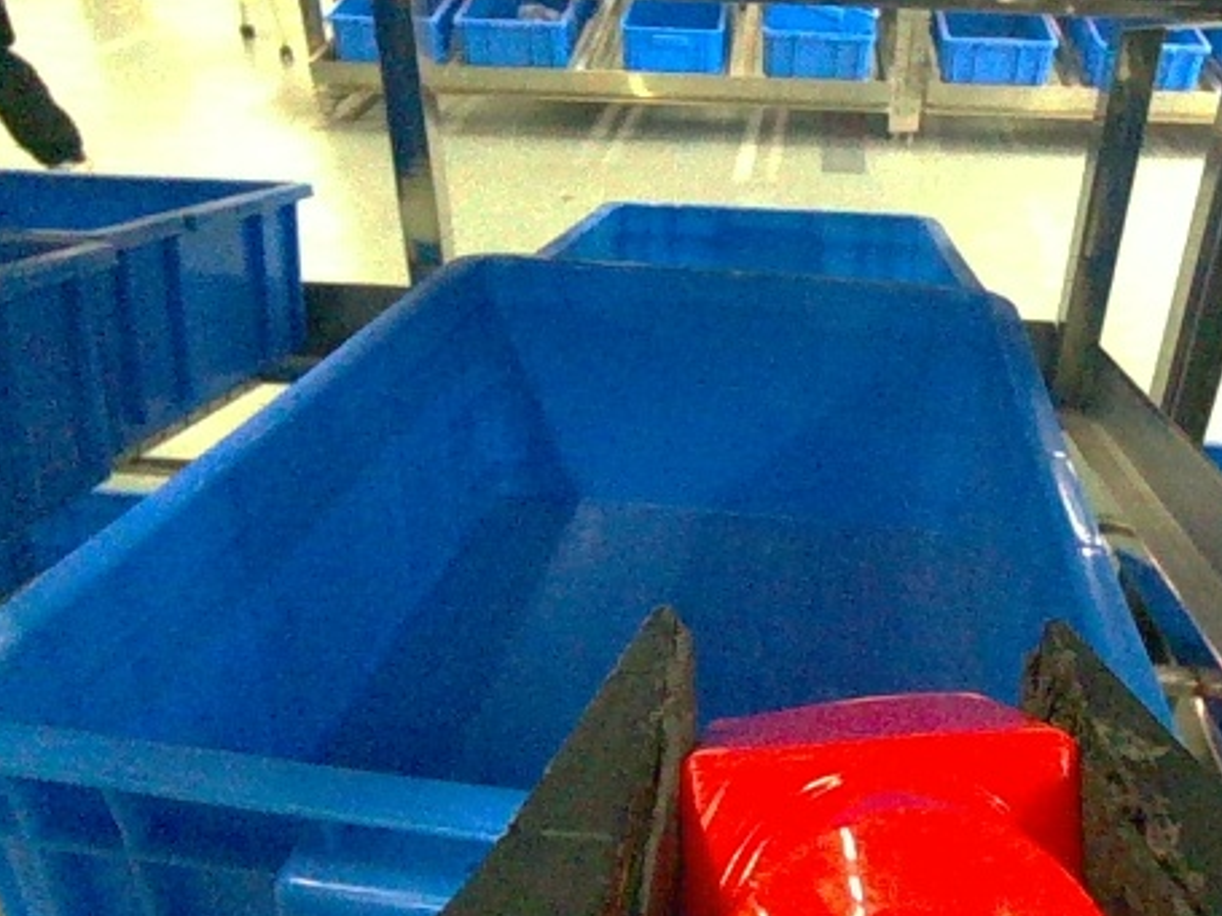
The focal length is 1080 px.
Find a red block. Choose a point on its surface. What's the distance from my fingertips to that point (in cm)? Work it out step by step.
Where the fingertips would meet: pixel (846, 656), depth: about 10.1 cm
Red block: pixel (887, 871), depth: about 6.6 cm
Forward = object depth - fingertip depth = 6.6 - 10.1 = -3.5 cm
Right of the fingertips: about -0.1 cm
Down from the fingertips: about 0.5 cm
Total distance = sqrt(forward^2 + right^2 + down^2) = sqrt((-3.5)^2 + (-0.1)^2 + 0.5^2) = 3.5 cm
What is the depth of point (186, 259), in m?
0.886
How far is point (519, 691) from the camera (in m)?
0.527
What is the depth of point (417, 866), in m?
0.244
